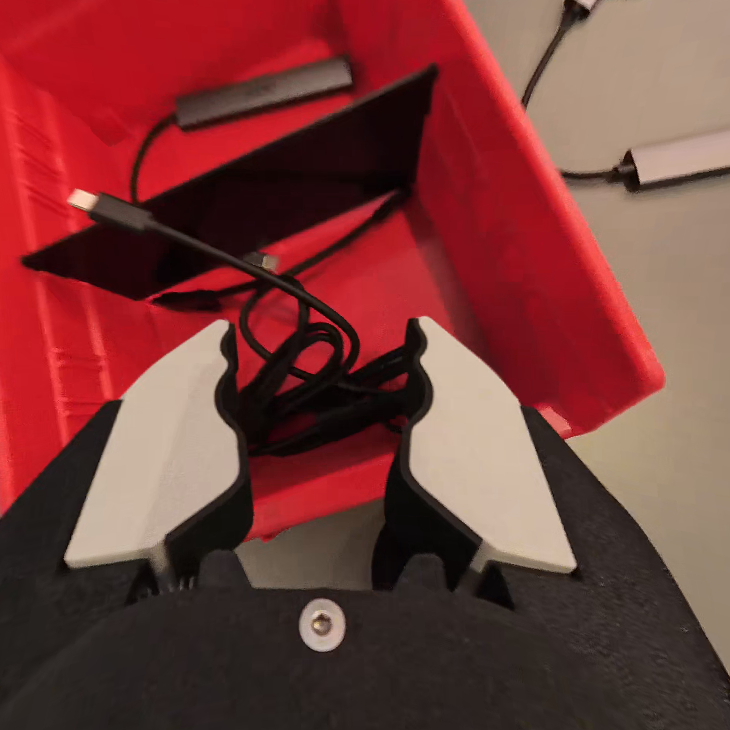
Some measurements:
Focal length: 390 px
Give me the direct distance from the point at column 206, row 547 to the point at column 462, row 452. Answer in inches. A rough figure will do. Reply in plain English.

It's about 2 inches.

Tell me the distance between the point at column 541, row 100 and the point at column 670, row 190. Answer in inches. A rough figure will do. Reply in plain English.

My estimate is 3 inches.

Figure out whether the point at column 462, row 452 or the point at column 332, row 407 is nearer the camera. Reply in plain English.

It looks like the point at column 462, row 452 is nearer.

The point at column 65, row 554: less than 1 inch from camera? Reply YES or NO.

NO

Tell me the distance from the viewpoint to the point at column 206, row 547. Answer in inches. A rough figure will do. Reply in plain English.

3 inches.

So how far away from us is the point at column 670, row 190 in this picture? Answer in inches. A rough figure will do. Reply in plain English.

Estimated at 8 inches.

